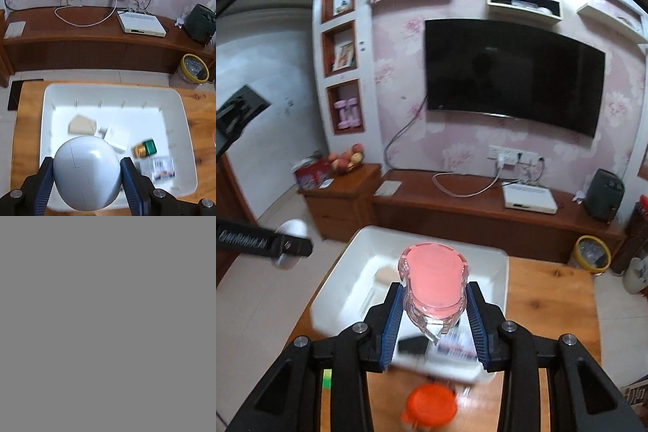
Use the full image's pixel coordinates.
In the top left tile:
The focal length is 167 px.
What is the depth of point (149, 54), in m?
1.099
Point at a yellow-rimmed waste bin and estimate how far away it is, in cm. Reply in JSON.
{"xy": [193, 70], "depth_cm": 104.8}
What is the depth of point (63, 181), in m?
0.103
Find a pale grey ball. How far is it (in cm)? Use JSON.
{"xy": [86, 173], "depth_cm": 10.0}
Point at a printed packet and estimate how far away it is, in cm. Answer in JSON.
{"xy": [163, 169], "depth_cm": 31.9}
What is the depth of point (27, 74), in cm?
122.3
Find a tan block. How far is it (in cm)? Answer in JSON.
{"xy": [82, 125], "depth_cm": 36.7}
